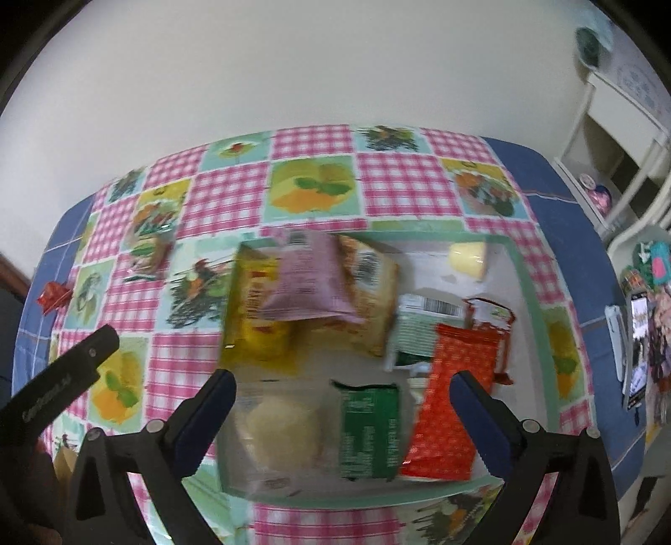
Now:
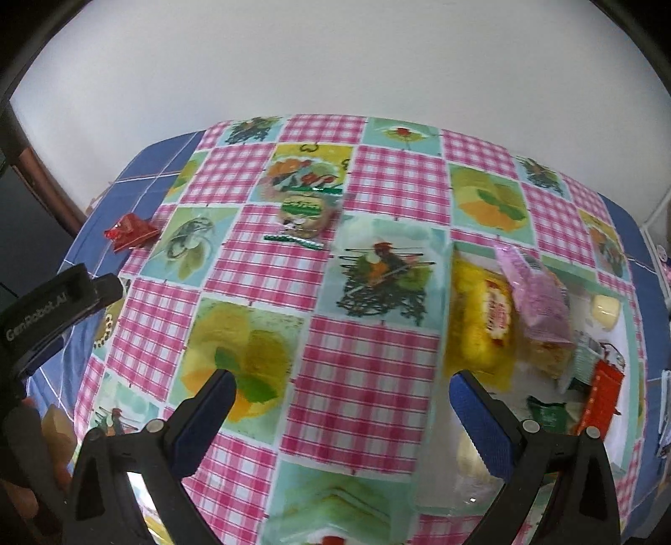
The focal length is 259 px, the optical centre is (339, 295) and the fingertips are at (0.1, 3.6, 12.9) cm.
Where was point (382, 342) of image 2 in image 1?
[195, 346]
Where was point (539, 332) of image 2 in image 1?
[281, 312]
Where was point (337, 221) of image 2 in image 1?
[172, 251]
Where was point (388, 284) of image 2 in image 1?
[202, 295]
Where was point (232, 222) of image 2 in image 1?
[111, 272]
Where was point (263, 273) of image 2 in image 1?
[127, 308]
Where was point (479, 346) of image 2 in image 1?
[246, 336]
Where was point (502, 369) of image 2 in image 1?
[292, 355]
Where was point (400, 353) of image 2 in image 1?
[207, 353]
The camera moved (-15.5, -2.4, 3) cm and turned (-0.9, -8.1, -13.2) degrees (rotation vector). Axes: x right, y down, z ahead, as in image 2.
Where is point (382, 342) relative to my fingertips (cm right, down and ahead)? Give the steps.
Same point in image 1: (195, 346)
Lens distortion: too large to triangulate
Depth ≈ 21.6 cm
Right of the camera = (x − centre x) × depth ÷ focal length = (382 − 339) × 21.6 ÷ 259 = 3.6 cm
Down from the camera = (y − centre y) × depth ÷ focal length = (342 − 295) × 21.6 ÷ 259 = 3.9 cm
Offset = (right, down, depth) − fingertips = (3.6, 3.9, 21.6) − (0.1, 3.6, 12.9) = (3.5, 0.3, 8.7) cm
If I closed now, would that point be between the fingertips? no
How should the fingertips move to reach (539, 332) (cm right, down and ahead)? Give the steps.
Same point in image 1: (281, 312)
Lens distortion: too large to triangulate
Depth ≈ 13.8 cm
Right of the camera ≈ 13.8 cm
Down from the camera ≈ 2.6 cm
Offset = (right, down, depth) − fingertips = (13.8, 2.6, 13.8) − (0.1, 3.6, 12.9) = (13.7, -1.0, 0.9) cm
If I closed now, would that point be between the fingertips? no
